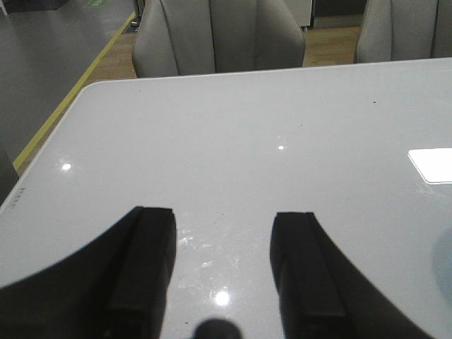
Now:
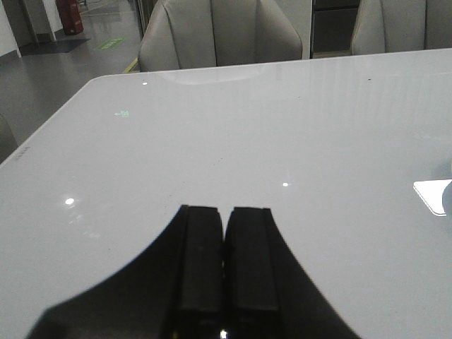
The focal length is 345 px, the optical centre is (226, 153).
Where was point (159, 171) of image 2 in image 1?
hidden
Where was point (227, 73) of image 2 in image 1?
[226, 83]
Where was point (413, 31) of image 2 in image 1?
[422, 30]
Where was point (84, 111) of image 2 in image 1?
[79, 135]
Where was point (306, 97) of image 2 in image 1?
[308, 125]
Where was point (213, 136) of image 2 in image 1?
[213, 180]
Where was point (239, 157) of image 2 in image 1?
[239, 213]
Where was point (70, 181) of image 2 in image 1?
[69, 239]
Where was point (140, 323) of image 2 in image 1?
on the gripper
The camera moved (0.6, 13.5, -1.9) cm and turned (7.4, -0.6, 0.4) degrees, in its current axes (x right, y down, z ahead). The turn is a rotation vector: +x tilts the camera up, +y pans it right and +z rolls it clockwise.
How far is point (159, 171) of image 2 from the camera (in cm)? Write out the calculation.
Match in image 1: hidden, so can't triangulate
Depth ≈ 46.3 cm
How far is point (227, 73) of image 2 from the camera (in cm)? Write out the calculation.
Match in image 1: (226, 83)
Lens distortion: small
Without the rotation = (226, 83) rotated by (-7.4, 0.6, -0.4) degrees = (229, 128)
Disparity in y = 128 - 73 = 55 px
Pixels from centre = 128 - 153 = -25 px
Depth = (focal length * move down - pixels from centre * move ahead) / disparity = (345 * 13.5 - (-25) * (-1.9)) / 55 = (4657.5 - 47.5) / 55 = 4610 / 55 = 83.8 cm
